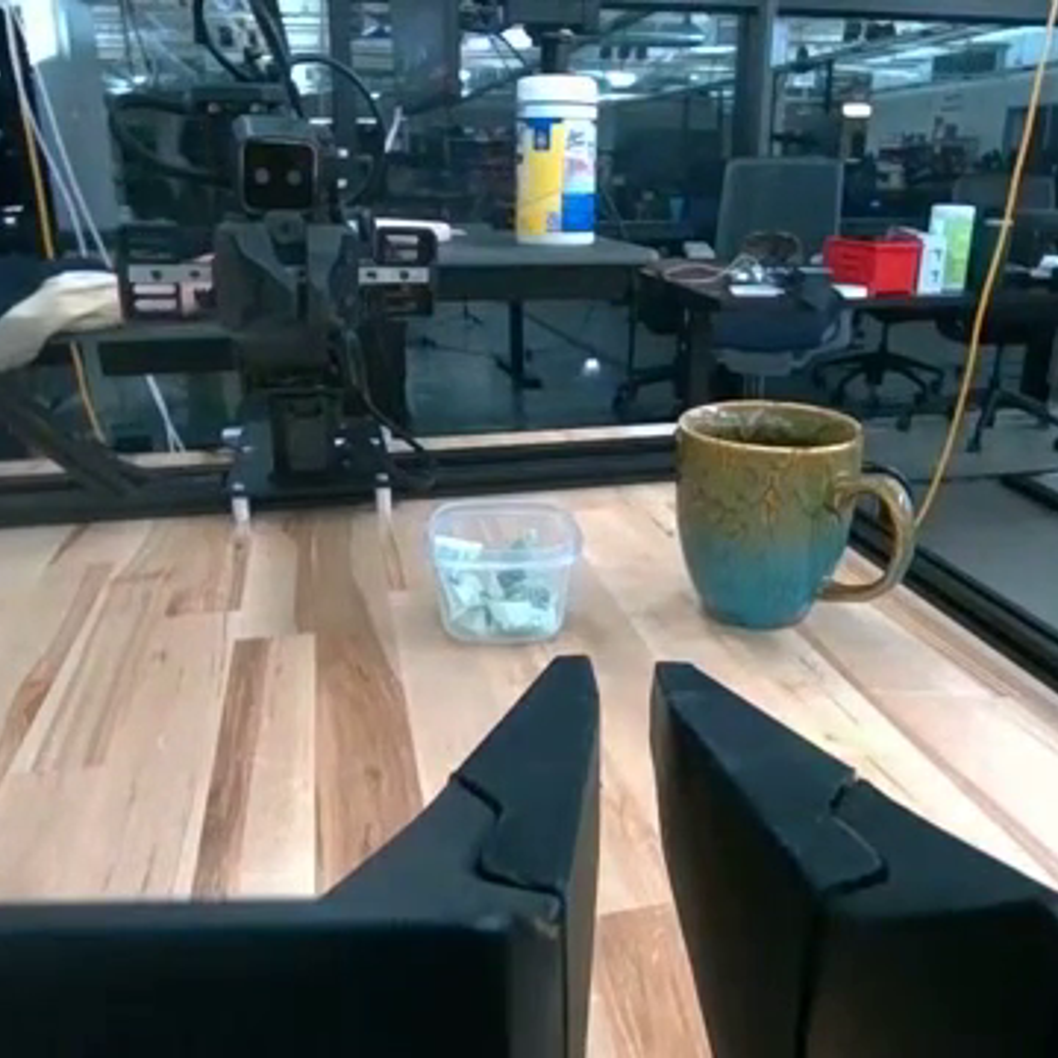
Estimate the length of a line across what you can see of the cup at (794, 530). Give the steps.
Actual size ≈ 12.8 cm
Edges: (794, 404), (794, 621)
Size in the image = 621 - 404 = 217 px
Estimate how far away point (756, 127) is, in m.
3.568
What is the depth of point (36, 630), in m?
0.539
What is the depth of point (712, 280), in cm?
260.7
